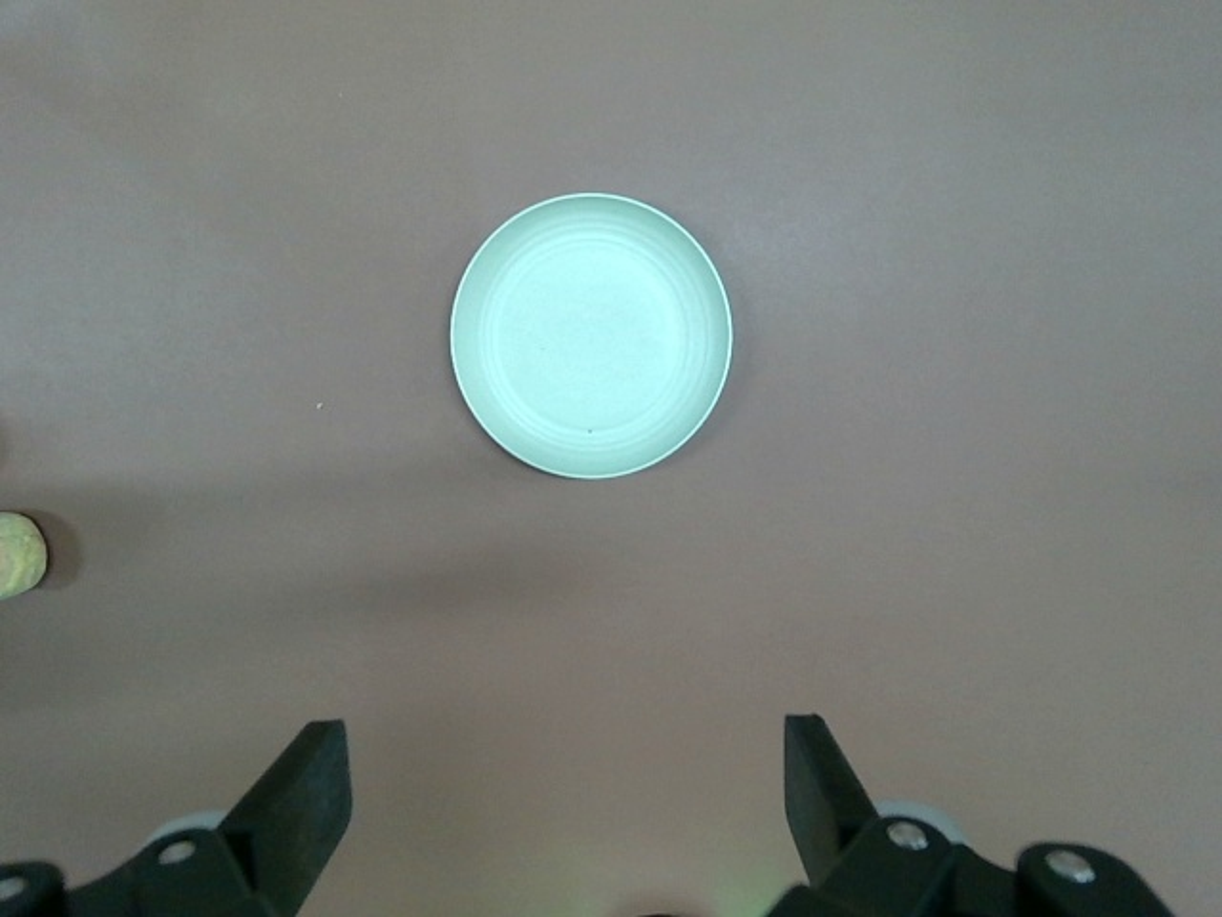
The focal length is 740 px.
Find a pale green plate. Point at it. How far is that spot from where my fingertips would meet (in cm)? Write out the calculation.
Where the fingertips would meet: at (566, 730), depth ≈ 16.4 cm
Pale green plate: at (592, 335), depth ≈ 60.6 cm
Ahead = object depth − fingertip depth = 60.6 − 16.4 = 44.2 cm
Right of the fingertips ≈ -0.8 cm
Down from the fingertips ≈ -16.3 cm
Straight-line distance = √(ahead² + right² + down²) = √(44.2² + (-0.8)² + (-16.3)²) = 47.1 cm
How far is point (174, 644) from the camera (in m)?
0.645
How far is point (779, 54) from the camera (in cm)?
57.6
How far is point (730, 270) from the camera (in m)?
0.603
